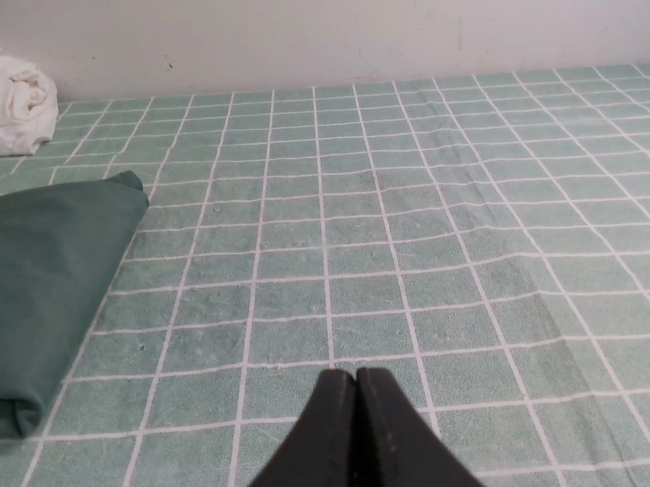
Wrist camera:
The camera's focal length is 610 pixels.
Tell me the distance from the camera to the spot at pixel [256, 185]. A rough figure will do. Approximately 528 mm.
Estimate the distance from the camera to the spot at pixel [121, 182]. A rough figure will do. Approximately 470 mm.
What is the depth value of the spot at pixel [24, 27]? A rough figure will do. Approximately 715 mm.
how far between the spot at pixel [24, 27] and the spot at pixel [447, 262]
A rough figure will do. Approximately 584 mm.
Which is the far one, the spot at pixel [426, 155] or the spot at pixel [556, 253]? The spot at pixel [426, 155].
